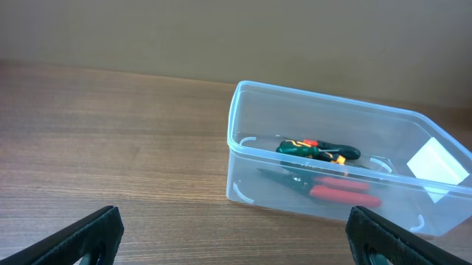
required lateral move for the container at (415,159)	right
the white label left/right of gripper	right
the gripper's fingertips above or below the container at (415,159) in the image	below
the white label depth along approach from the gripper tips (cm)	22
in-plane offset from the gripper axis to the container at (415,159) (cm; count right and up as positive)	[29, -14]
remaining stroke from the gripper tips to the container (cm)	26
